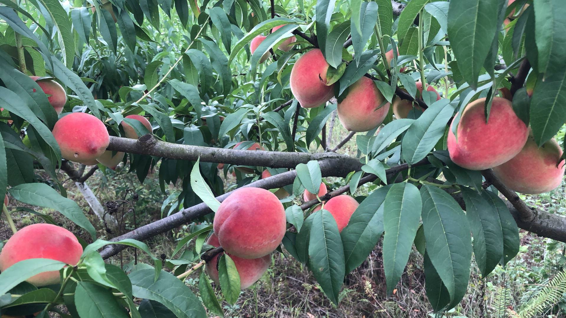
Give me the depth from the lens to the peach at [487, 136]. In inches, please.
About 16.3 in.
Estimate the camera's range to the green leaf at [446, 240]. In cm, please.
That's 40.2 cm.
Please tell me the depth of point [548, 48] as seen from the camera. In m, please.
It's 0.300 m away.
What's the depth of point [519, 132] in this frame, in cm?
Roughly 41.1 cm.
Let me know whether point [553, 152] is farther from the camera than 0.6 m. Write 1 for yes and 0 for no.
0
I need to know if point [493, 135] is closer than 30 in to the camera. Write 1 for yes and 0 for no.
1
